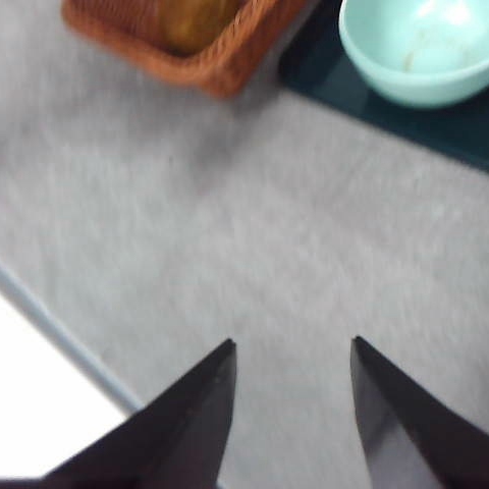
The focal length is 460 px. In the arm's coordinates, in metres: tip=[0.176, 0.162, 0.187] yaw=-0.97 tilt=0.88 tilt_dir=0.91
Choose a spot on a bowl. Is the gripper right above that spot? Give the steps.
Bowl: pixel (424, 53)
Where the gripper would land: (390, 415)
Error right in the image ≈ 0.048 m
Error up in the image ≈ 0.246 m
Image right, in the arm's axes = (cos(yaw), sin(yaw)) = (cos(-0.97), sin(-0.97)) = (0.565, -0.825)
Image up, in the arm's axes = (-sin(yaw), cos(yaw)) = (0.825, 0.565)
Move = error right × image right + error up × image up = 0.048 × (0.565, -0.825) + 0.246 × (0.825, 0.565) = (0.230, 0.099) m
Target = tip + move = (0.176, 0.162) + (0.230, 0.099) = (0.406, 0.261) m
Length of the move = √(0.230² + 0.099²) = 0.250 m
Lined up (within 0.02 m)? 0.250 ≥ 0.02, so no
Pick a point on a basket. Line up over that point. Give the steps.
Basket: pixel (94, 19)
Where the gripper would land: (390, 415)
Error right in the image ≈ -0.222 m
Error up in the image ≈ 0.330 m
Image right, in the arm's axes = (cos(yaw), sin(yaw)) = (cos(-0.97), sin(-0.97)) = (0.565, -0.825)
Image up, in the arm's axes = (-sin(yaw), cos(yaw)) = (0.825, 0.565)
Move = error right × image right + error up × image up = -0.222 × (0.565, -0.825) + 0.330 × (0.825, 0.565) = (0.147, 0.370) m
Target = tip + move = (0.176, 0.162) + (0.147, 0.370) = (0.323, 0.532) m
Length of the move = √(0.147² + 0.370²) = 0.398 m
Lined up before the move (within 0.02 m)? 0.398 ≥ 0.02, so no
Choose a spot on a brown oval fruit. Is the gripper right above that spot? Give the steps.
Brown oval fruit: pixel (192, 24)
Where the gripper would land: (390, 415)
Error right in the image ≈ -0.128 m
Error up in the image ≈ 0.301 m
Image right, in the arm's axes = (cos(yaw), sin(yaw)) = (cos(-0.97), sin(-0.97)) = (0.565, -0.825)
Image up, in the arm's axes = (-sin(yaw), cos(yaw)) = (0.825, 0.565)
Move = error right × image right + error up × image up = -0.128 × (0.565, -0.825) + 0.301 × (0.825, 0.565) = (0.176, 0.276) m
Target = tip + move = (0.176, 0.162) + (0.176, 0.276) = (0.352, 0.438) m
Length of the move = √(0.176² + 0.276²) = 0.327 m
Lined up (within 0.02 m)? 0.327 ≥ 0.02, so no
